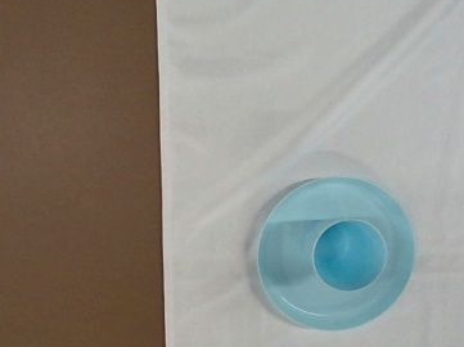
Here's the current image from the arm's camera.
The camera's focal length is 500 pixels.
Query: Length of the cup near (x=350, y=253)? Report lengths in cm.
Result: about 14.1 cm
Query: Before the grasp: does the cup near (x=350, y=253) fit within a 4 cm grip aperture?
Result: nope
